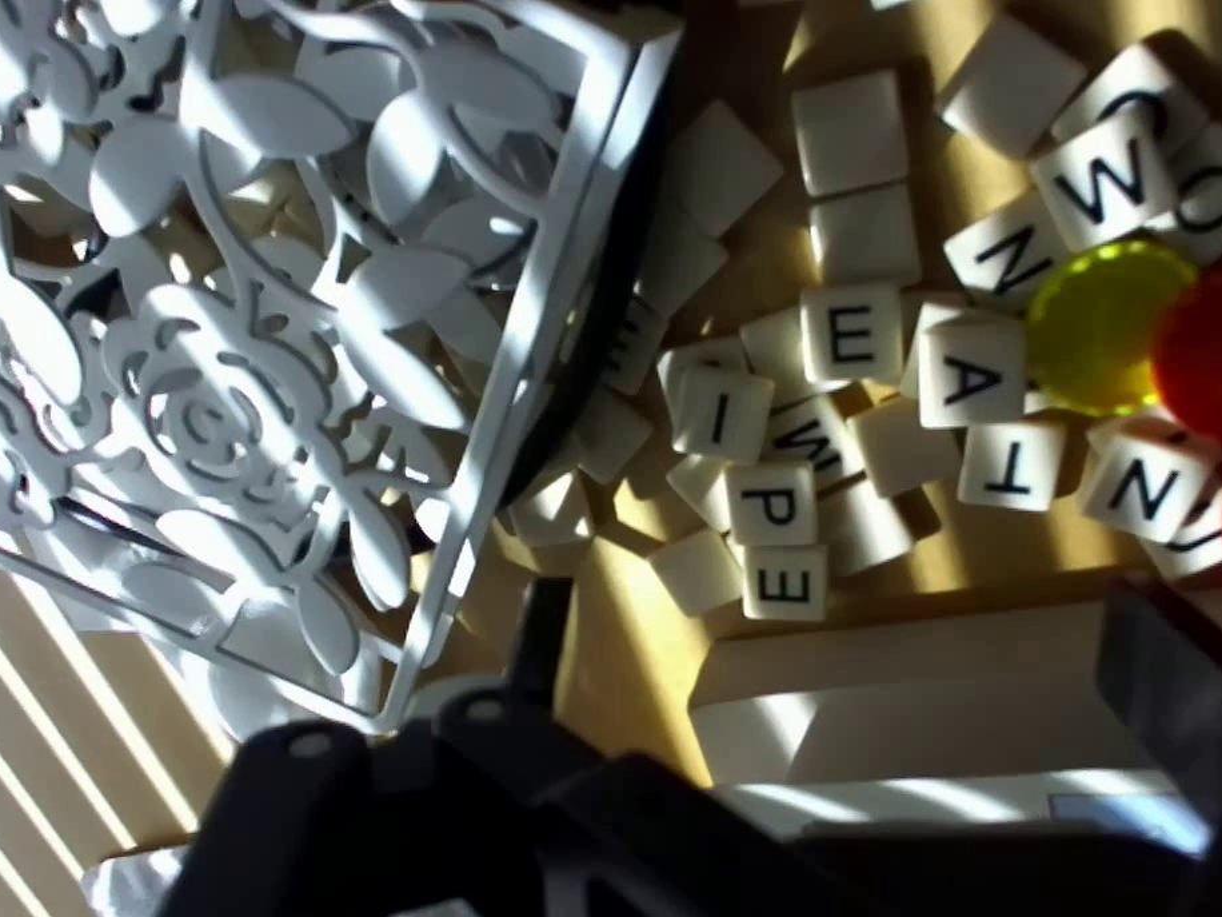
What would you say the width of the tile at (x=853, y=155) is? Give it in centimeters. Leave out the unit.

1.9

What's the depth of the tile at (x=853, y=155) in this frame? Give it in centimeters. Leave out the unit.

18.0

